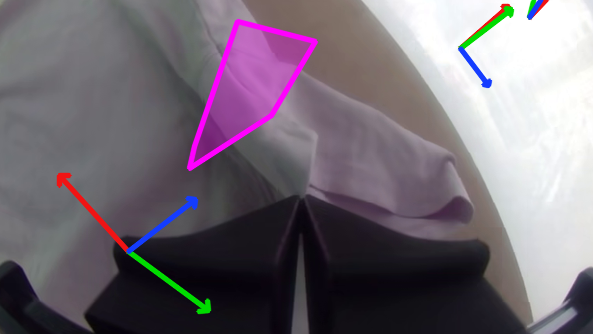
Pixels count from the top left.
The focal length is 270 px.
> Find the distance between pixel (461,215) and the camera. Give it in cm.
18.1 cm from the camera.
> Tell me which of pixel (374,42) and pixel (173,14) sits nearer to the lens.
Pixel (173,14) is nearer the lens.
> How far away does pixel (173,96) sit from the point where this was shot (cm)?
17.1 cm, roughly.
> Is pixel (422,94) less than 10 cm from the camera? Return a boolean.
false
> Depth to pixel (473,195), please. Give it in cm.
Approximately 19.5 cm.
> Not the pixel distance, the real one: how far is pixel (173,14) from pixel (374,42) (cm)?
Straight line: 16.5 cm.
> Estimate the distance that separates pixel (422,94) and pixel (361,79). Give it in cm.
It's about 5.6 cm.
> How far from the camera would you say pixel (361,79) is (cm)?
Pixel (361,79) sits about 19.2 cm away.
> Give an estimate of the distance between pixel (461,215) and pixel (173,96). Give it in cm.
That's roughly 23.5 cm.
